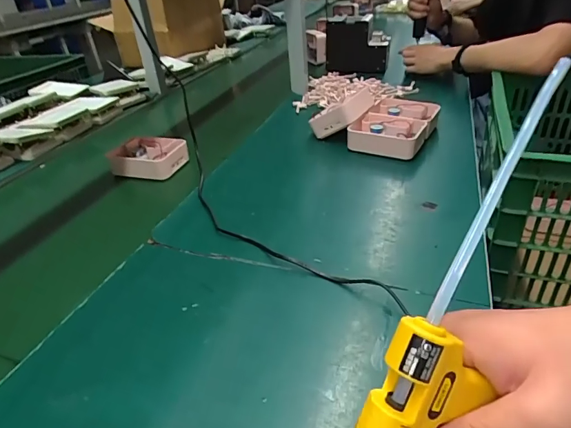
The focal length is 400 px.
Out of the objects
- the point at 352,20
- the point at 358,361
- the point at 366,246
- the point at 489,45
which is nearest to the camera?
the point at 358,361

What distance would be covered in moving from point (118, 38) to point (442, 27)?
46.15 inches

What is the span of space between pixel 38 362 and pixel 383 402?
35.0 centimetres

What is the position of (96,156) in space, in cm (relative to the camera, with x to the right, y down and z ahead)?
(-45.3, -13.8, 96.5)

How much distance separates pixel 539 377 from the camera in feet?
0.69

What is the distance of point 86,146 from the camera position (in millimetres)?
937

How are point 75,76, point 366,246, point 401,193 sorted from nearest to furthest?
point 366,246 < point 401,193 < point 75,76

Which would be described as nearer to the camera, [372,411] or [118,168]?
[372,411]

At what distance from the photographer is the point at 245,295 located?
1.513 ft

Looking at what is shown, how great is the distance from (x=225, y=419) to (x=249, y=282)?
16.8 centimetres

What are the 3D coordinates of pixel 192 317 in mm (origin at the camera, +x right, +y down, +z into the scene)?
(-102, 114, 439)

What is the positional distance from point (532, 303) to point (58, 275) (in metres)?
0.87

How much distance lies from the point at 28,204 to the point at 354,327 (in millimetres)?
810

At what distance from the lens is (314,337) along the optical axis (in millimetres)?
409

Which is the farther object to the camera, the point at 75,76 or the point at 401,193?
the point at 75,76

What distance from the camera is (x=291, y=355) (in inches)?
15.37

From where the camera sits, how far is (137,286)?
487mm

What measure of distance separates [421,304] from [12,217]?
87.5cm

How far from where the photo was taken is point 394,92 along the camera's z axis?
1.03 meters

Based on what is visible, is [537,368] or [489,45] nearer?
[537,368]

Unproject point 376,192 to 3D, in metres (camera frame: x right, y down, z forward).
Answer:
(0.144, -0.034, 0.635)

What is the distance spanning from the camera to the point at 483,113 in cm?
122.5

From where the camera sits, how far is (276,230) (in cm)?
55.3
